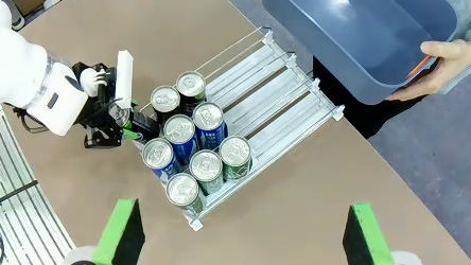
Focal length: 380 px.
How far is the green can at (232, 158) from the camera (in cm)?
59.5
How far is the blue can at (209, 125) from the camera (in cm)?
61.1
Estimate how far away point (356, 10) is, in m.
0.622
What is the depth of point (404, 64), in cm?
56.7
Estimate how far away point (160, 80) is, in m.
0.817
